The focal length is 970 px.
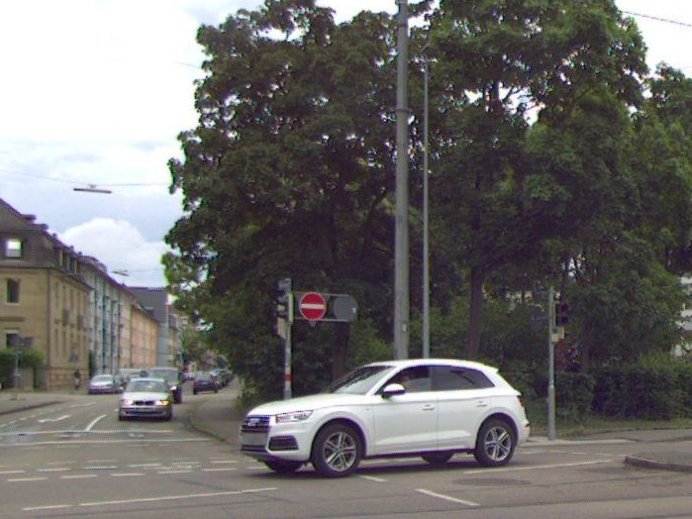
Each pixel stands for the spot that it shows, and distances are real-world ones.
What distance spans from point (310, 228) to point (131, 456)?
51.4 ft

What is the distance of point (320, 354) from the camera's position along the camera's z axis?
115 ft

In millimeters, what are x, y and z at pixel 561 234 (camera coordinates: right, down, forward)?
(6032, -714, 26931)

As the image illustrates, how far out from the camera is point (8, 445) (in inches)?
817

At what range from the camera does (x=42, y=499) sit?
1133cm

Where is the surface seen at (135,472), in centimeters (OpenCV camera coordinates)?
(-286, 287, 1409)

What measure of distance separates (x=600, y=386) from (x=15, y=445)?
60.9 feet

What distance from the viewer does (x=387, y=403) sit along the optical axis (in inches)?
562

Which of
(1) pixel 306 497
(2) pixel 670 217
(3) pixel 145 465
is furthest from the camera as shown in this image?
(2) pixel 670 217

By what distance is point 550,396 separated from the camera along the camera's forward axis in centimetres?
2588

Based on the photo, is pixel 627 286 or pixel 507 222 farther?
pixel 627 286

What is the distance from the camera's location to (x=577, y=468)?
13.2 m

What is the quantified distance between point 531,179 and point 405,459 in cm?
702

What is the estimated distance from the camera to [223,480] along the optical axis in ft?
41.8

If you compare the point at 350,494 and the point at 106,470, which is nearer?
the point at 350,494

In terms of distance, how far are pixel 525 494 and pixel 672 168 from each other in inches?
509

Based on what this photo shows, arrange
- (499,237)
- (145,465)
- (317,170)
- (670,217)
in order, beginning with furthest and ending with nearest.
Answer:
(317,170), (670,217), (499,237), (145,465)

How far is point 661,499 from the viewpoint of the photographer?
33.2 ft

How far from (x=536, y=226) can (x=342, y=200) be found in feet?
23.5

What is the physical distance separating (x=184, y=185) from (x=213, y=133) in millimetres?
3820

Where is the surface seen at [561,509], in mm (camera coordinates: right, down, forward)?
(2187, 2439, 9569)

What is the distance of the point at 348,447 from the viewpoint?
13951mm

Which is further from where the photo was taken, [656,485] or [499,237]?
[499,237]
